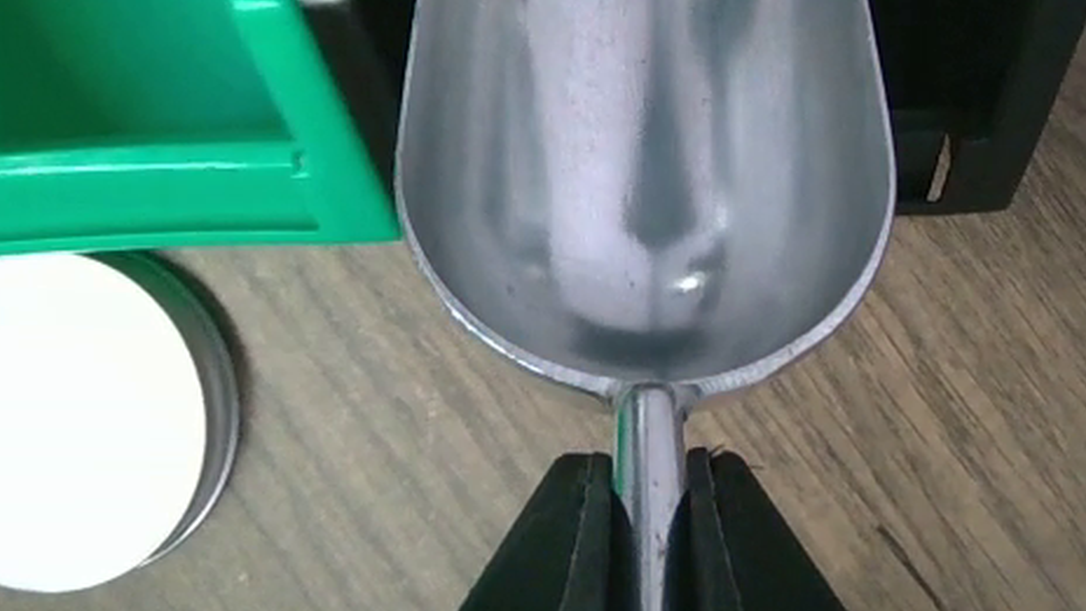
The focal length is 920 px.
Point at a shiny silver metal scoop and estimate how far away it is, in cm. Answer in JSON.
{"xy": [649, 174], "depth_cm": 11.5}
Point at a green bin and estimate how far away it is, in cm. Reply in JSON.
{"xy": [108, 76], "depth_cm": 22.1}
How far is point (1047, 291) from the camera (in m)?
0.207
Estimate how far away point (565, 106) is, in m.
0.118
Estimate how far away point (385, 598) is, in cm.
22.1
